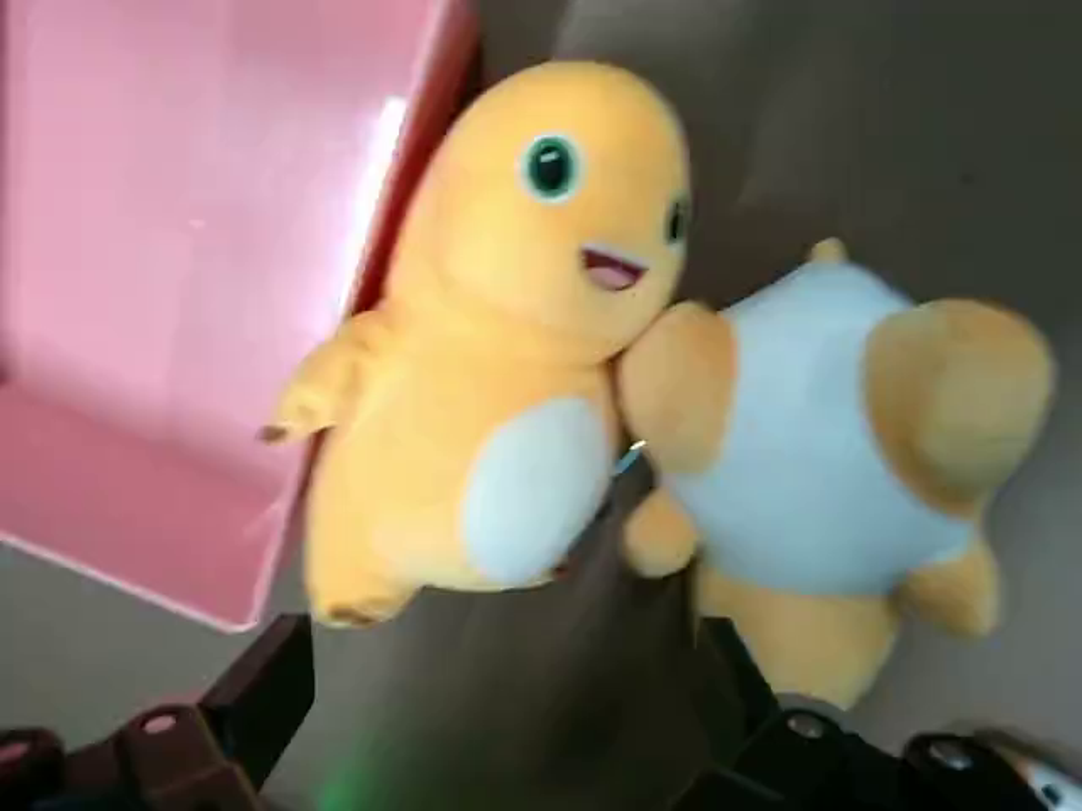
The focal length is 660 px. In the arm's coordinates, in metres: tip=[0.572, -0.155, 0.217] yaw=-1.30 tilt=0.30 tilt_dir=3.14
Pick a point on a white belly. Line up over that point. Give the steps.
White belly: at (538, 494)
Spot straight below the gripper: (550, 431)
Offset right in the picture ≈ -0.004 m
Offset up in the picture ≈ -0.025 m
Picture right, in the arm's axes = (cos(yaw), sin(yaw)) = (cos(-1.30), sin(-1.30)) = (0.267, -0.964)
Picture up, in the arm's axes = (-sin(yaw), cos(yaw)) = (0.964, 0.267)
Move = offset right · picture right + offset up · picture up = -0.004 · (0.267, -0.964) + (-0.025) · (0.964, 0.267) = (-0.025, -0.003) m
New position = tip + move = (0.572, -0.155) + (-0.025, -0.003) = (0.547, -0.158) m
Length of the move = √((-0.025)² + (-0.003)²) = 0.025 m
Lined up to begin with (within 0.02 m)? 0.025 ≥ 0.02, so no
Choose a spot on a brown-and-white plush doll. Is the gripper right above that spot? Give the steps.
Brown-and-white plush doll: at (829, 458)
Spot straight below the gripper: (550, 431)
Offset right in the picture ≈ 0.106 m
Offset up in the picture ≈ -0.007 m
Picture right, in the arm's axes = (cos(yaw), sin(yaw)) = (cos(-1.30), sin(-1.30)) = (0.267, -0.964)
Picture up, in the arm's axes = (-sin(yaw), cos(yaw)) = (0.964, 0.267)
Move = offset right · picture right + offset up · picture up = 0.106 · (0.267, -0.964) + (-0.007) · (0.964, 0.267) = (0.022, -0.104) m
New position = tip + move = (0.572, -0.155) + (0.022, -0.104) = (0.594, -0.259) m
Length of the move = √(0.022² + (-0.104)²) = 0.106 m
Lined up (within 0.02 m)? 0.106 ≥ 0.02, so no
